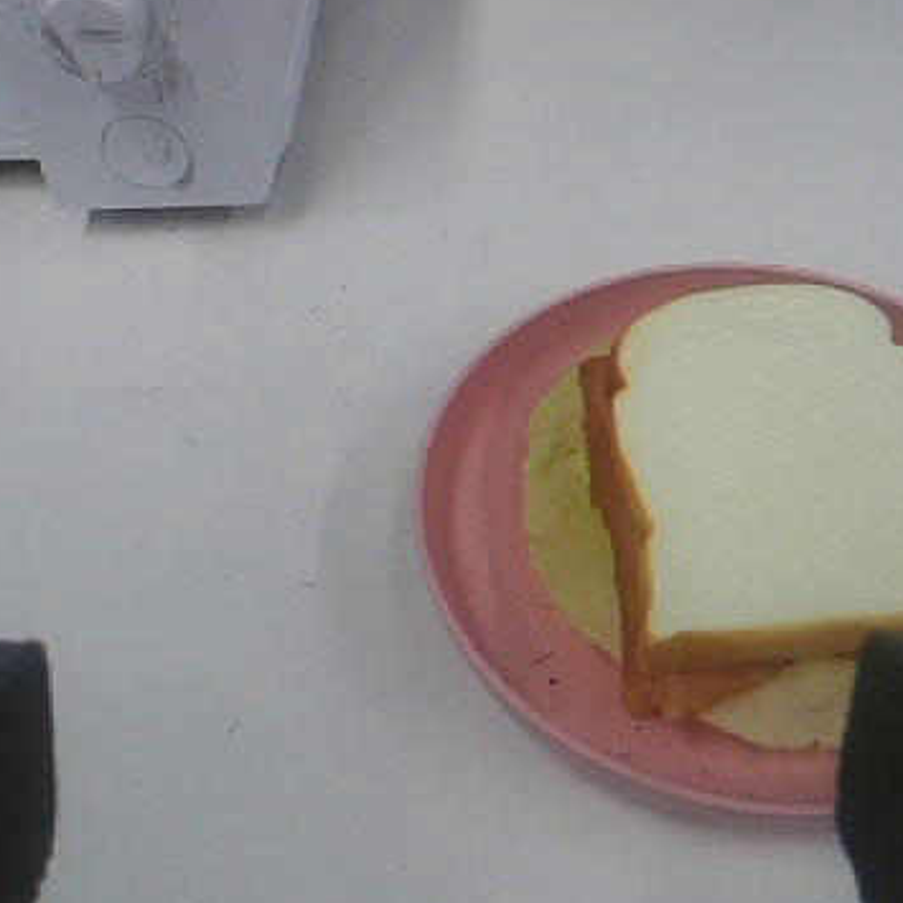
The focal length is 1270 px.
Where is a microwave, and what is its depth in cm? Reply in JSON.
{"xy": [77, 3], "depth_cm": 44.5}
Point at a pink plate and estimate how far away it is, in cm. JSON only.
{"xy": [535, 662], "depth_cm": 39.5}
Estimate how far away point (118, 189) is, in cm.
52.7
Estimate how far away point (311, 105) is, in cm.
60.2
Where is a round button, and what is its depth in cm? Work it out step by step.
Pixel: (146, 153)
Opposite edges: (103, 152), (189, 152)
Span in the image = 189 - 103 = 86 px
Real span ~ 3.5 cm
Depth = focal length * real span / span in the image = 1270 * 3.5 / 86 = 51.7 cm
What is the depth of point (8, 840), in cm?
10.8
